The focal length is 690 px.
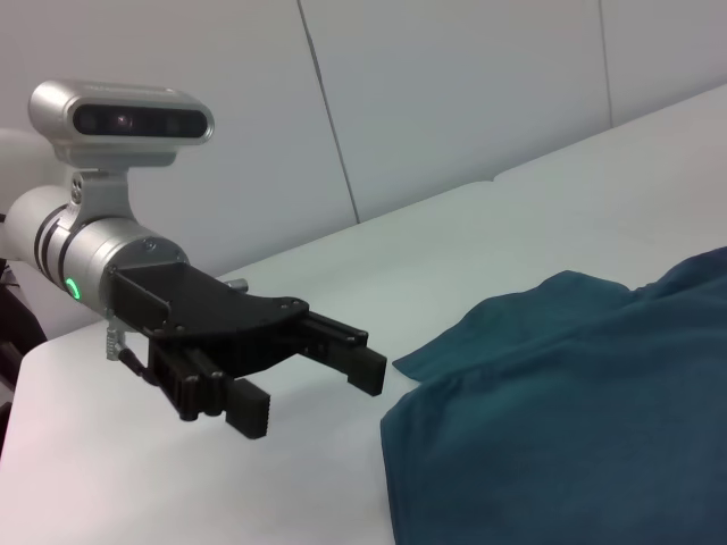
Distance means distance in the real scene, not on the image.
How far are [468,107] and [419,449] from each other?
579 mm

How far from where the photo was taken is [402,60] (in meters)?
0.860

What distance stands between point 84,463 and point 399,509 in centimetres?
29.4

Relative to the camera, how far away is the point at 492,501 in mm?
396

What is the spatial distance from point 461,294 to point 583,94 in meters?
0.457

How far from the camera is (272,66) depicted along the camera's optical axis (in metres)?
0.812

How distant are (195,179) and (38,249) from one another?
44.5 centimetres

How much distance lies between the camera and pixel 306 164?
86.8 centimetres

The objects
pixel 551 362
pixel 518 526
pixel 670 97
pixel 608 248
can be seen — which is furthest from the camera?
pixel 670 97

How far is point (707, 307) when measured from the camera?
50.9 centimetres

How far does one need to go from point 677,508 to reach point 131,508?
1.182 feet

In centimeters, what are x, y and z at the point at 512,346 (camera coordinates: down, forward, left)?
(5.5, 53.1, -11.0)

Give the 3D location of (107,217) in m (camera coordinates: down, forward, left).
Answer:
(-0.034, 0.407, 0.154)

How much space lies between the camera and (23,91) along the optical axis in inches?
28.96

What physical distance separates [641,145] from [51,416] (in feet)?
2.433

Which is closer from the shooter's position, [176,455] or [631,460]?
[631,460]

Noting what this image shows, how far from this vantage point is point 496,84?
0.910m

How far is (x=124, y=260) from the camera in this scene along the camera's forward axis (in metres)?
0.378

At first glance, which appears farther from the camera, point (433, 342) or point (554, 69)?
point (554, 69)

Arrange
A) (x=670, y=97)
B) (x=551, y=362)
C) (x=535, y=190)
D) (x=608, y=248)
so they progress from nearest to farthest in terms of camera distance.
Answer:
(x=551, y=362) → (x=608, y=248) → (x=535, y=190) → (x=670, y=97)

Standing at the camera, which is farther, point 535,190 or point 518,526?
point 535,190

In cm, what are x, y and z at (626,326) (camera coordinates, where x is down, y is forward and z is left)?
(3.7, 50.7, -18.8)

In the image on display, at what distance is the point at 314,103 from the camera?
0.844 metres
